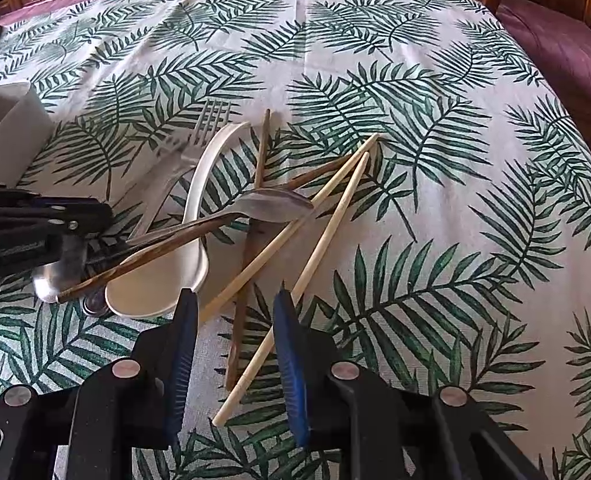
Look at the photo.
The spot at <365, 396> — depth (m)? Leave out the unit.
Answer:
0.07
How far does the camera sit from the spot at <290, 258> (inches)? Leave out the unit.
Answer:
8
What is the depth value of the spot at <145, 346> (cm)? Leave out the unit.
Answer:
8
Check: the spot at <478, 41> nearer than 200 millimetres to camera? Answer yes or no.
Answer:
No.
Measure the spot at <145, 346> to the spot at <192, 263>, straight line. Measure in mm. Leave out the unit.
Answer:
111
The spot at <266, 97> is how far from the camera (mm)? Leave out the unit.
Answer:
286
